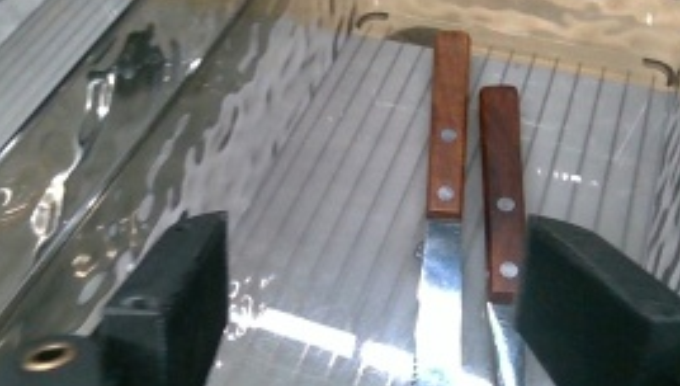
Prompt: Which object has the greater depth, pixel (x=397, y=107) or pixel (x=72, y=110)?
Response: Pixel (x=397, y=107).

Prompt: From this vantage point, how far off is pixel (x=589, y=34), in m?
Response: About 0.250 m.

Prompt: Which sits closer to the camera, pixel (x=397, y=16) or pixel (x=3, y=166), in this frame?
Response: Pixel (x=3, y=166).

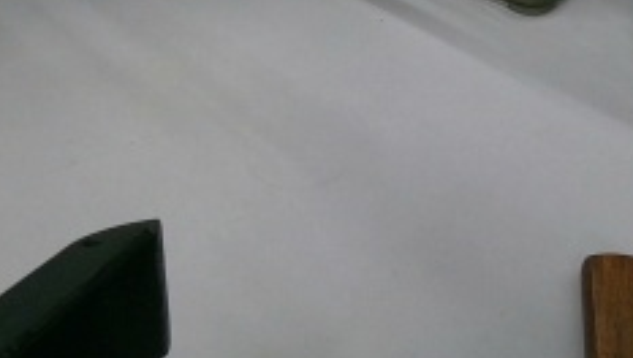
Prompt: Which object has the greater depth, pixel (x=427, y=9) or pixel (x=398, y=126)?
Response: Pixel (x=427, y=9).

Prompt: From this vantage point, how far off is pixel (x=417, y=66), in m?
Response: About 0.204 m.

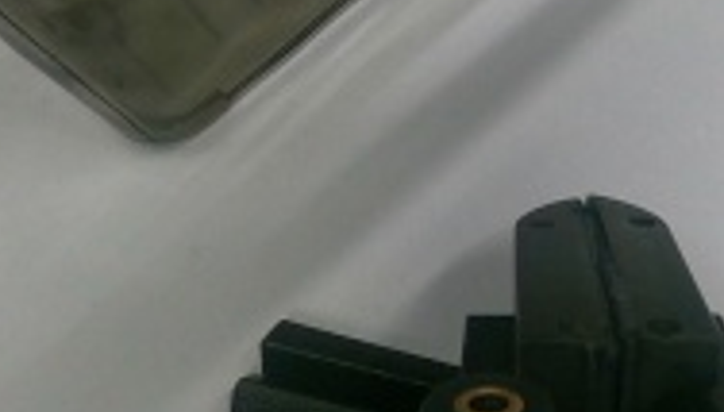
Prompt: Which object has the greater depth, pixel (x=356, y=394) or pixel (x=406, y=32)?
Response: Pixel (x=406, y=32).

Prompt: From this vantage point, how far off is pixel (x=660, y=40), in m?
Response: About 0.121 m.

